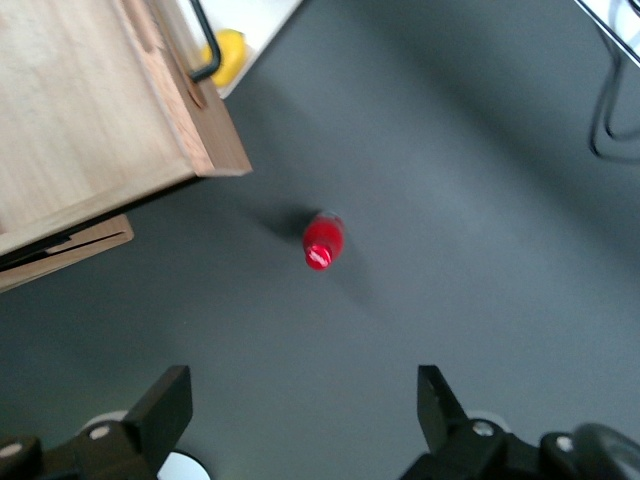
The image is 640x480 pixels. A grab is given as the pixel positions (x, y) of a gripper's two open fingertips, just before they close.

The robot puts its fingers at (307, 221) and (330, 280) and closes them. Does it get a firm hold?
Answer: Yes

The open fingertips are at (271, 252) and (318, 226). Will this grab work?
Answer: No

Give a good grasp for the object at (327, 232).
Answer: [[296, 239], [343, 250]]

